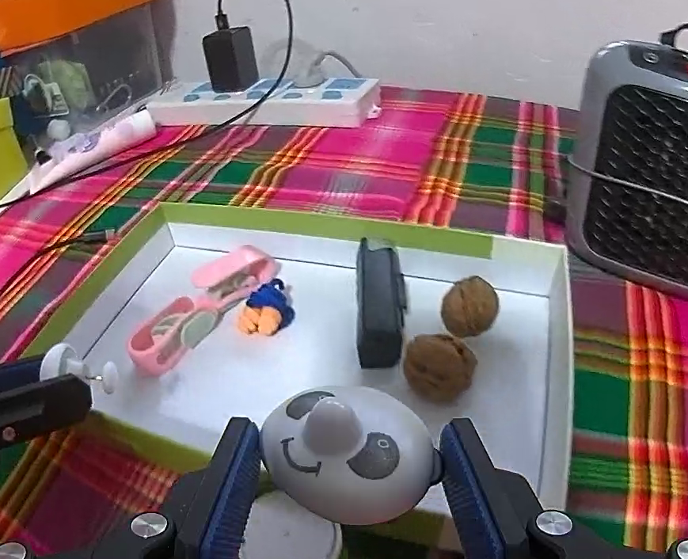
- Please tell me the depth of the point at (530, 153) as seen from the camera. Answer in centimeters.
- About 37.8 cm.
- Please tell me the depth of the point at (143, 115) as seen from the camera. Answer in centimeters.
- About 45.8 cm.
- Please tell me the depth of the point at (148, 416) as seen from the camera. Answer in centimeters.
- About 21.1 cm.
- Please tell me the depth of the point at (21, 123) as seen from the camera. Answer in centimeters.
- About 55.3 cm.
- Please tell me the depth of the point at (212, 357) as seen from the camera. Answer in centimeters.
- About 23.6 cm.
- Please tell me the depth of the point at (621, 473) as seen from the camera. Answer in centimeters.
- About 16.6 cm.
